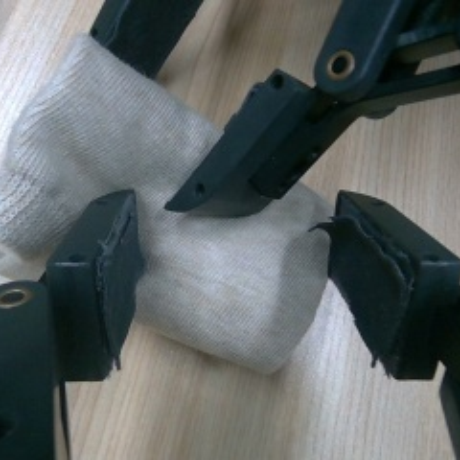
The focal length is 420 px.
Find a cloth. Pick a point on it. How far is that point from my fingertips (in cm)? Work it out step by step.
Where the fingertips would meet: pixel (225, 212), depth ≈ 10.8 cm
Cloth: pixel (106, 138), depth ≈ 9.2 cm
Forward = object depth - fingertip depth = 9.2 - 10.8 = -1.6 cm
Right of the fingertips ≈ -2.7 cm
Down from the fingertips ≈ -1.5 cm
Total distance = sqrt(forward^2 + right^2 + down^2) = sqrt((-1.6)^2 + (-2.7)^2 + (-1.5)^2) = 3.5 cm
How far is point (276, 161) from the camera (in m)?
0.089
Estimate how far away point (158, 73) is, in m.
0.140
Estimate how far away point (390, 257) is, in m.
0.068
